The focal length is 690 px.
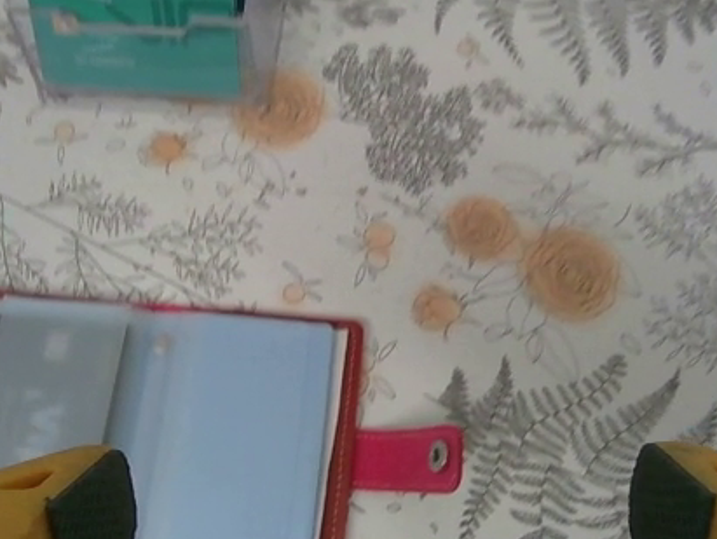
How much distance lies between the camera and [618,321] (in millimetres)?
273

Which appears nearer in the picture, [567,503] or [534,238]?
[567,503]

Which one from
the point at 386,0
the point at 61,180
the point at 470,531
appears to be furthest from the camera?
the point at 386,0

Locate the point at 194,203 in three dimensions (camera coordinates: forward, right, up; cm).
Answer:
(29.8, -7.1, 2.9)

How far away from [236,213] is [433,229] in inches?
3.33

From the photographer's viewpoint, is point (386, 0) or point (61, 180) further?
point (386, 0)

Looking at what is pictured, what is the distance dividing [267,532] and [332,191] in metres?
0.14

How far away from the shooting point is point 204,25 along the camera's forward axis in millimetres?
280

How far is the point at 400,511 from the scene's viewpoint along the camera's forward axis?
256 millimetres

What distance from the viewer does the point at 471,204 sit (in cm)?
29.2

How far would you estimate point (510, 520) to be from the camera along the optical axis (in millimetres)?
253

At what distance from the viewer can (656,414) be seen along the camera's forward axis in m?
0.26

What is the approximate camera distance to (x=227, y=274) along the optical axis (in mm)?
287

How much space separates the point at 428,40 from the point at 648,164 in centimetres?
11.5

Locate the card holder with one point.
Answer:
(152, 449)

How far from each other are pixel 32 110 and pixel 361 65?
154 mm

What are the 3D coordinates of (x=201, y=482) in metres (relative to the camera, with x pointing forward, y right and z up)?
(0.257, -0.057, -0.077)

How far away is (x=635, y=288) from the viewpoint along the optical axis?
0.28m
